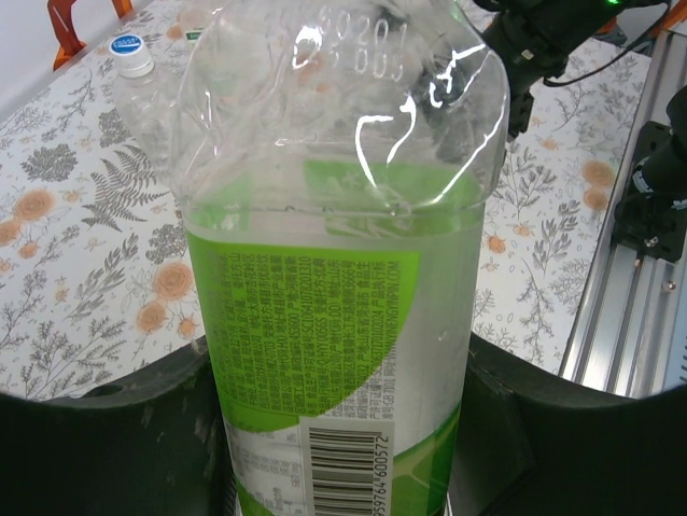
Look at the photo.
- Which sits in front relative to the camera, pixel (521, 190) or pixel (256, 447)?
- pixel (256, 447)
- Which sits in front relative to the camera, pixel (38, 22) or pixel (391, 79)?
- pixel (391, 79)
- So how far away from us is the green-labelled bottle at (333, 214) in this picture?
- approx. 0.06 meters
